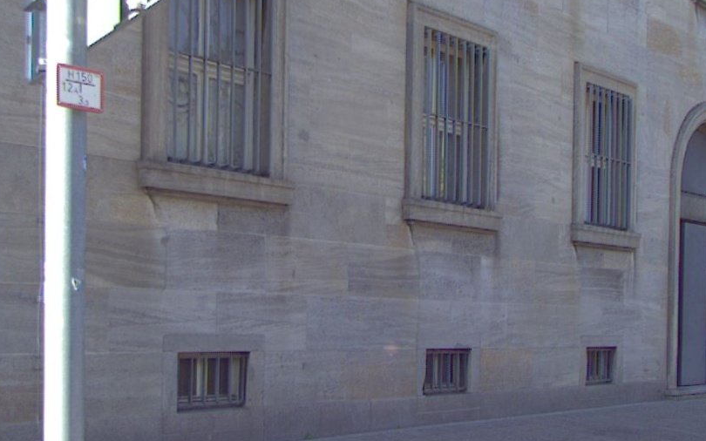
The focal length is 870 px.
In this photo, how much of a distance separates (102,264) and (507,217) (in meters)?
5.64

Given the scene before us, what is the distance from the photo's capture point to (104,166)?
24.3ft

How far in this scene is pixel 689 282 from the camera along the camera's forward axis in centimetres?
1484

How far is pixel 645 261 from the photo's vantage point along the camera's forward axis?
44.0 feet

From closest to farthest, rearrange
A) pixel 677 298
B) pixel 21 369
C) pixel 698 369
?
pixel 21 369, pixel 677 298, pixel 698 369

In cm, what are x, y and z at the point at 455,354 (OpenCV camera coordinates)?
(127, 160, 1068)

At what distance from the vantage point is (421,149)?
33.0 feet

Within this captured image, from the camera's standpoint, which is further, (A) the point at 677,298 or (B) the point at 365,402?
(A) the point at 677,298

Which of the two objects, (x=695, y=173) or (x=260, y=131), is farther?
(x=695, y=173)

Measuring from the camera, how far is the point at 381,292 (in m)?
9.56

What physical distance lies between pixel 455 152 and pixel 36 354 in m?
5.52

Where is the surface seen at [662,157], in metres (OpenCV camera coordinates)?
(4.81, -0.92, 13.90)

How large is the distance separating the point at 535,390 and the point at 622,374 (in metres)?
2.19

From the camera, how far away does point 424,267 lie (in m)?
10.1

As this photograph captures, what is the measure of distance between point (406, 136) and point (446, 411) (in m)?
3.13

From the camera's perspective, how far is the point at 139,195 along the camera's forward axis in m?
7.63

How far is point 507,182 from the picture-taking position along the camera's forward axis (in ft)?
36.9

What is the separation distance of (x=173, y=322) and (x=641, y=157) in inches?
330

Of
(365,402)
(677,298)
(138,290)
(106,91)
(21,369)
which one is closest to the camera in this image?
(106,91)

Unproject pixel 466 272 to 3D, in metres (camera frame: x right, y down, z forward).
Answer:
(1.38, 0.61, 10.57)

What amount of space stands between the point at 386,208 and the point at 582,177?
385cm

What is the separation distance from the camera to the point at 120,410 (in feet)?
24.2

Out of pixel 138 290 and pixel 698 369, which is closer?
pixel 138 290
